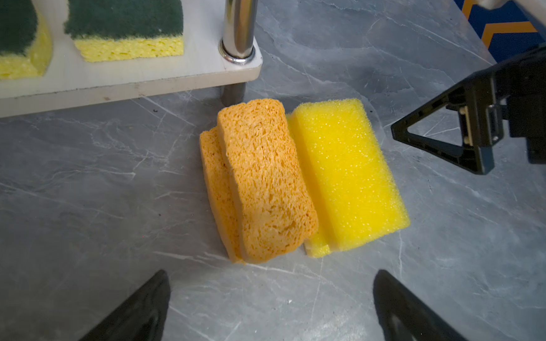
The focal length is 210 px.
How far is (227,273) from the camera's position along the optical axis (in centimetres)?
18.7

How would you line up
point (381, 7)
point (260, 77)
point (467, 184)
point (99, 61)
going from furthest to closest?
1. point (381, 7)
2. point (467, 184)
3. point (260, 77)
4. point (99, 61)

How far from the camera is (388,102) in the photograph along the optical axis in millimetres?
305

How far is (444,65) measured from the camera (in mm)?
373

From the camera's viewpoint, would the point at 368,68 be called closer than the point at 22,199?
No

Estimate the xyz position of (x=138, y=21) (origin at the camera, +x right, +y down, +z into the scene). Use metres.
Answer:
(-0.089, -0.092, 0.136)

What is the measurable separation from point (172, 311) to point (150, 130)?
5.88 inches

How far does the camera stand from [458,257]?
258mm

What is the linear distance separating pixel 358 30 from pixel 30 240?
1.477 feet

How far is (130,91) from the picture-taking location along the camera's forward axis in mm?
151

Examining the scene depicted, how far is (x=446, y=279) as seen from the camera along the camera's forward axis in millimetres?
245

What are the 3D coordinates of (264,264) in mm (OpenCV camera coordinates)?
(-8, 81, 197)

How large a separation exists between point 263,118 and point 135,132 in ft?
0.43

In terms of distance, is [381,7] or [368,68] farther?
[381,7]

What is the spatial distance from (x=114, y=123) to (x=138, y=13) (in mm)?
102

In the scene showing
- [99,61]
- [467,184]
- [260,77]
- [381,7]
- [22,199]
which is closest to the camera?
[99,61]

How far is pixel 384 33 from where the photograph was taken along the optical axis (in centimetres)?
35.4

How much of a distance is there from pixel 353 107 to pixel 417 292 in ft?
0.65

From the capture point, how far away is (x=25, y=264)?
154 millimetres

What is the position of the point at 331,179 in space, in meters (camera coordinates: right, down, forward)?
(0.045, 0.006, 0.165)

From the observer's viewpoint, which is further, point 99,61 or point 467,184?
point 467,184

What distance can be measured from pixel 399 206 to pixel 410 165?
13.4 cm

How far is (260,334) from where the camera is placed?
0.595 ft
